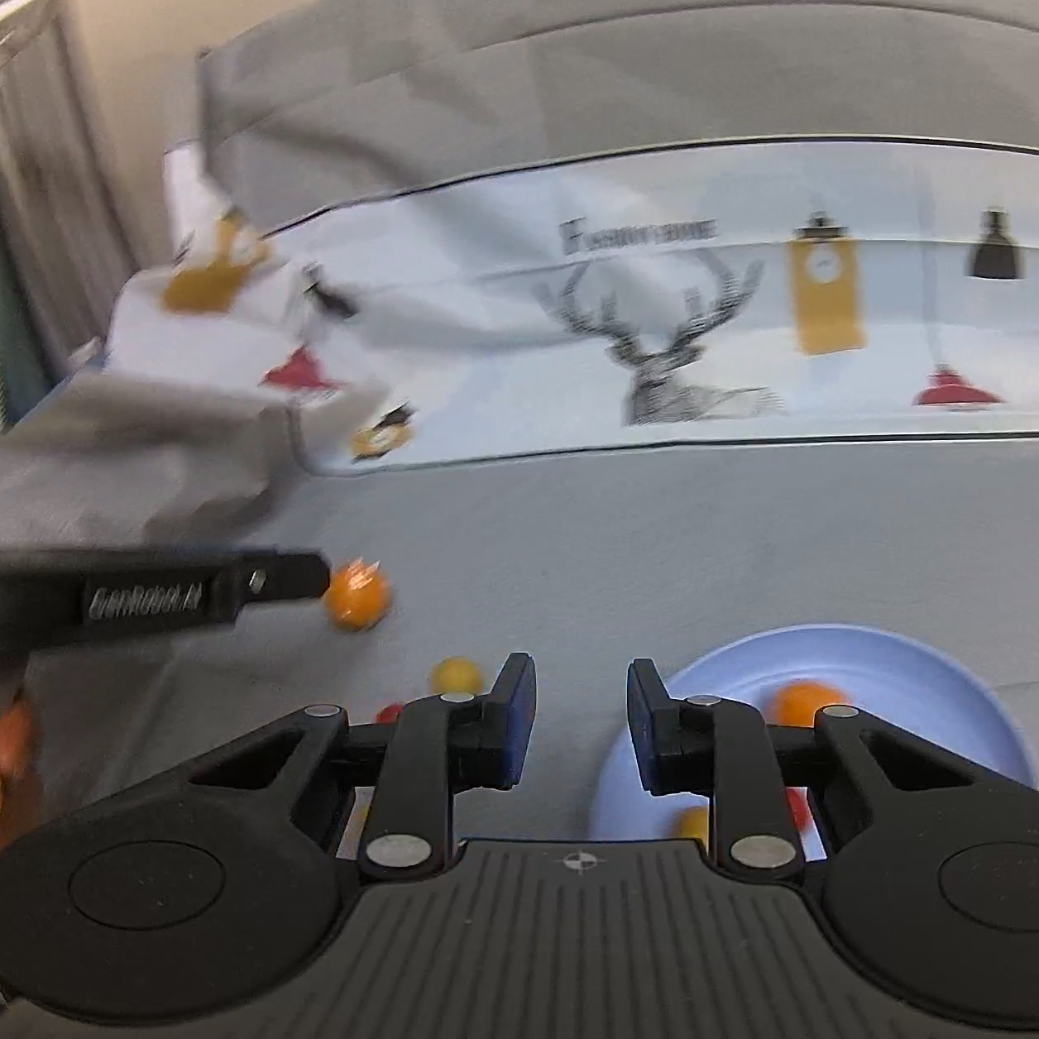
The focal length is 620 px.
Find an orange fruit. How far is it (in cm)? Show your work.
Location: (357, 597)
Edges: (341, 565), (372, 627)
Apparent size = sqrt((372 - 341)^2 + (627 - 565)^2) = 69 px
Physical size: about 4.1 cm
Distance from the camera = focal length * physical size / apparent size = 620 * 4.1 / 69 = 36.8 cm
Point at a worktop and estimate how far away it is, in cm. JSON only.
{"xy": [754, 535], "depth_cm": 37.6}
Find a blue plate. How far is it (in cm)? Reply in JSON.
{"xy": [961, 676], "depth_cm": 25.2}
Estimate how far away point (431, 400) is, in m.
0.551
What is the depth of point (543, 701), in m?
0.315
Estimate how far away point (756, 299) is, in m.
0.502
